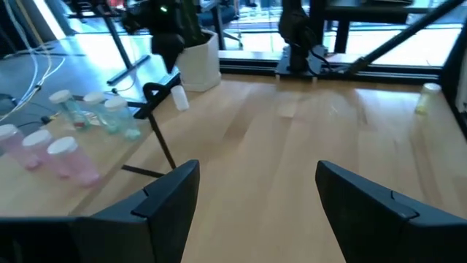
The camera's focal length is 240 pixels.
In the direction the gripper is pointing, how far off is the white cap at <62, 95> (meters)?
About 0.246 m
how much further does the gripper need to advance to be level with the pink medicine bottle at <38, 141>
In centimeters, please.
About 14.6 cm
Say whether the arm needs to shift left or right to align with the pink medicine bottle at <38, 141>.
Left
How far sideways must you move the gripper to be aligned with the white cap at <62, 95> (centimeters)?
Left 26.7 cm
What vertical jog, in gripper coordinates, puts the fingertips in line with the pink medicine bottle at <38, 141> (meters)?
Down 0.042 m
